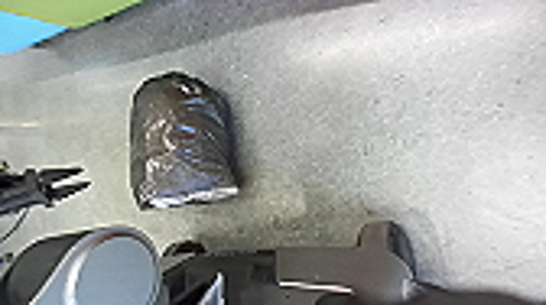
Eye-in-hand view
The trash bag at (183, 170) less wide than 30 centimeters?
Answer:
Yes
